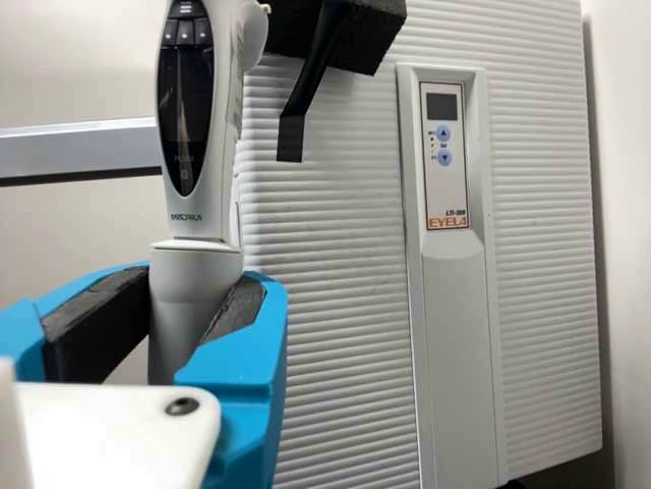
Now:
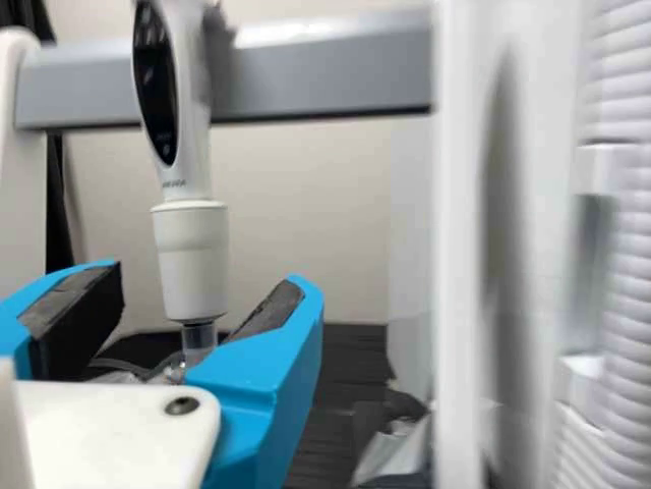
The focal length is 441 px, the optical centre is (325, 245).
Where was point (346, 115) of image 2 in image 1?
[115, 173]
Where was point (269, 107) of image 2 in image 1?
[63, 168]
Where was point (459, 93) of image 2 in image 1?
hidden
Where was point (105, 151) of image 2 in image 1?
out of view
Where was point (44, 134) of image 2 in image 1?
out of view
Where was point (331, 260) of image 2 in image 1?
hidden
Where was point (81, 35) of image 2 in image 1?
out of view
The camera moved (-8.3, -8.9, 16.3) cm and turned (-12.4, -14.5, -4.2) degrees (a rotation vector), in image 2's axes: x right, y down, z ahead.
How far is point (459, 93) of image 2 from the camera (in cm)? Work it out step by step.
Match in image 1: hidden, so can't triangulate
Estimated depth ≈ 20.7 cm
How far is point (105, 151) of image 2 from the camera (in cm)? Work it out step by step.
Match in image 1: out of view, so can't triangulate
Estimated depth ≈ 101.6 cm
